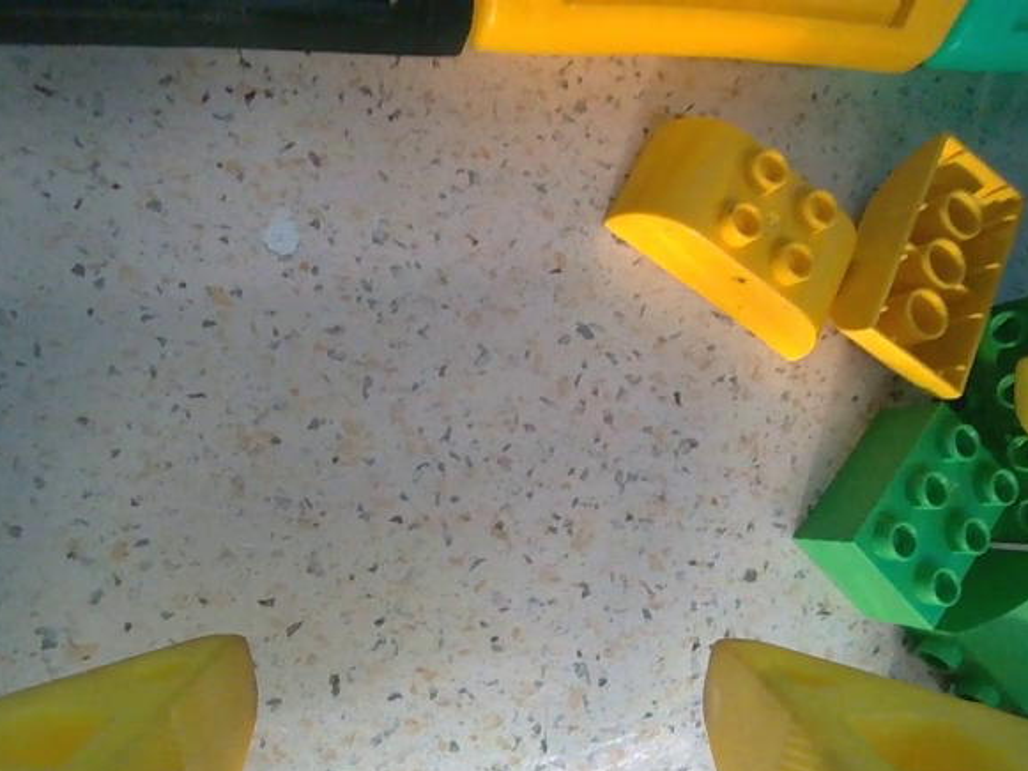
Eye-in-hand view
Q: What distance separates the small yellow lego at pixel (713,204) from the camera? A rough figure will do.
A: About 16 cm.
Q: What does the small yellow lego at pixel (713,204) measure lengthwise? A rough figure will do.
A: About 6 cm.
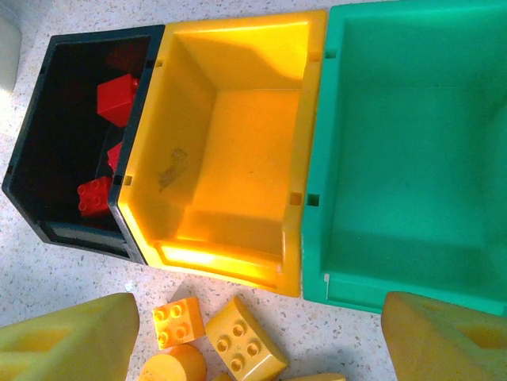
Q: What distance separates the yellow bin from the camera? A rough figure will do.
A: About 27 cm.
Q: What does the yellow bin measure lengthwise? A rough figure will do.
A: About 18 cm.
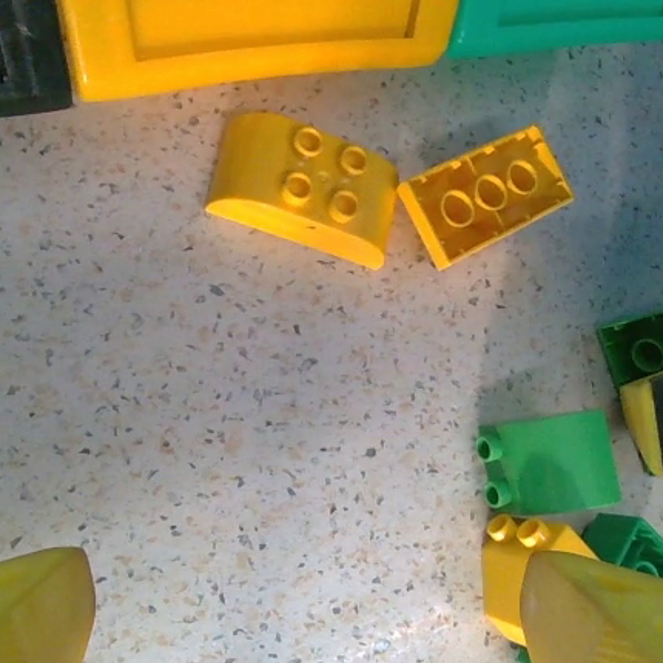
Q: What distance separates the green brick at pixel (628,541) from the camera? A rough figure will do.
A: About 20 cm.
